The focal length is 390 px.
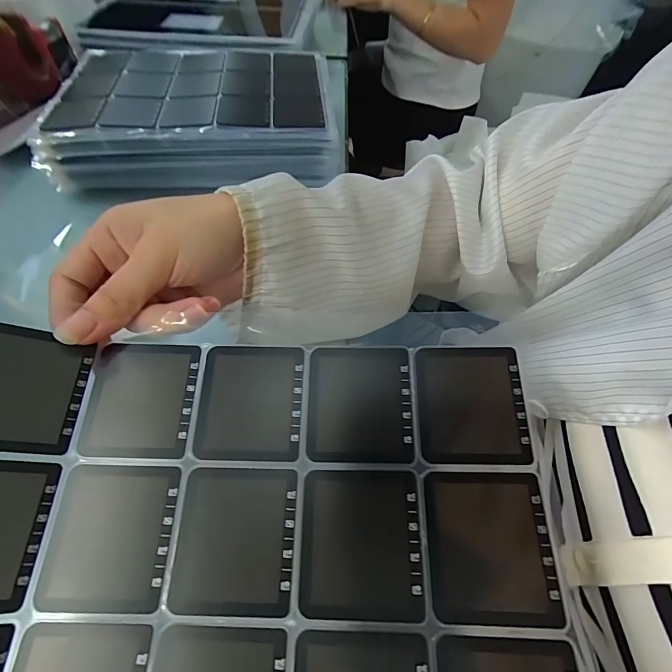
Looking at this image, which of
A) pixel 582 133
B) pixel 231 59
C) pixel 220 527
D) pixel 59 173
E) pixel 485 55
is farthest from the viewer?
pixel 485 55

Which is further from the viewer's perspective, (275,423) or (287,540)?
(275,423)

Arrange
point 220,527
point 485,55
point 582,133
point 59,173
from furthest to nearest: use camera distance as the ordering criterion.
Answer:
1. point 485,55
2. point 59,173
3. point 582,133
4. point 220,527

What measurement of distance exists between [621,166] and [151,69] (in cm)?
47.2

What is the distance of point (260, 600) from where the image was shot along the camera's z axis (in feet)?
0.51

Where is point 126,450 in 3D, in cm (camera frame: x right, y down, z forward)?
(-9.7, 5.3, 18.0)

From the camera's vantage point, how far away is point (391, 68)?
102.8 cm

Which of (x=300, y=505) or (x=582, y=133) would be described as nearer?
(x=300, y=505)

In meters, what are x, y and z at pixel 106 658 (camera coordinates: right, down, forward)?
(-0.088, 0.123, 0.148)

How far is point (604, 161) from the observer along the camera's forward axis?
0.22 metres

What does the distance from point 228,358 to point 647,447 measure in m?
0.23

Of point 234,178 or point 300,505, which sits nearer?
point 300,505

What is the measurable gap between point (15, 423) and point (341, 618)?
0.16m

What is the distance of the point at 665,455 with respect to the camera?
0.652 feet

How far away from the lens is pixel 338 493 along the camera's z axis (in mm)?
173

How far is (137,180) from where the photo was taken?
38.3cm

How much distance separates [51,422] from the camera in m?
0.18

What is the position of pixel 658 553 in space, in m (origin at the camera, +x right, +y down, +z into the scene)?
(0.160, 0.107, 0.192)

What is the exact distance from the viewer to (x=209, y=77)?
1.425 ft

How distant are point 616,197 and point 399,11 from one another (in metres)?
0.95

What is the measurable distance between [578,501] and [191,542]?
0.742ft

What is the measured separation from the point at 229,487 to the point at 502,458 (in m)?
0.12

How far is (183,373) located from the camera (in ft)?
0.64
